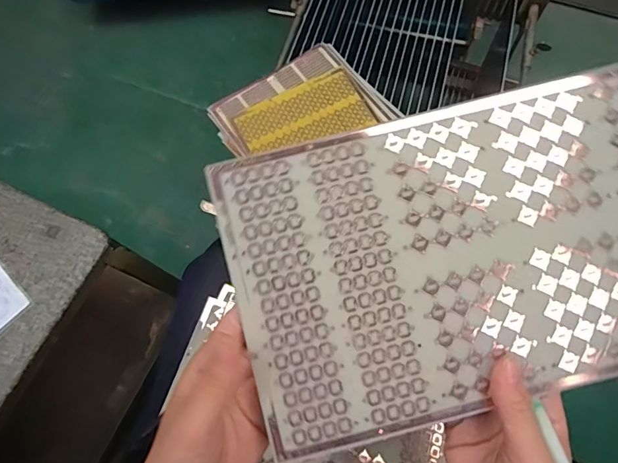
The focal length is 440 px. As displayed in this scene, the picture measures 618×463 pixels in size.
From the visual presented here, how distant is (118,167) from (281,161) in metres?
1.139

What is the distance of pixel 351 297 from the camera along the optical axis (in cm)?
26.9

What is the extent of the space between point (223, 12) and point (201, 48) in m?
0.131

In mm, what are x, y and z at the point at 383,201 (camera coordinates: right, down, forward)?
(47, -19, 270)

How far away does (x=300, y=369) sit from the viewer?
26.9 centimetres

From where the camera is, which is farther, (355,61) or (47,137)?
(47,137)

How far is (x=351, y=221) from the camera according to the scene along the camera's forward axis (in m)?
0.270

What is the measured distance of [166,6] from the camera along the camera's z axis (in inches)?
46.74

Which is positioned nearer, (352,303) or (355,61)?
(352,303)

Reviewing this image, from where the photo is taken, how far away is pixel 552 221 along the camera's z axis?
10.53 inches

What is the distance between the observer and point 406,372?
268 mm

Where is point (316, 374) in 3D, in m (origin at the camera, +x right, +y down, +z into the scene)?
(0.005, 0.086, 0.269)

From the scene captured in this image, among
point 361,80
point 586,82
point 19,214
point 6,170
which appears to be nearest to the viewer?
point 586,82

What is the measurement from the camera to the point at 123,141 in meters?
1.255

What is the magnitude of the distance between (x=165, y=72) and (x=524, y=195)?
1290 millimetres

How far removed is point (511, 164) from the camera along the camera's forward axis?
0.268 m

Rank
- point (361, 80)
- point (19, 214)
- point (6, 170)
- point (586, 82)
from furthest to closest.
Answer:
point (6, 170) → point (361, 80) → point (19, 214) → point (586, 82)

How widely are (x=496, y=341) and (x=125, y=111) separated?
122.8 cm

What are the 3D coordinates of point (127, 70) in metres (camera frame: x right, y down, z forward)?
(-0.540, -0.484, 1.300)

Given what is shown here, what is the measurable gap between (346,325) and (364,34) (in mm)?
542

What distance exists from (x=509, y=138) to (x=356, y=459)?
0.342 meters

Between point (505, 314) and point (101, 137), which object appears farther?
point (101, 137)

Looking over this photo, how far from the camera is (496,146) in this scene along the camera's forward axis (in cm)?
26.8
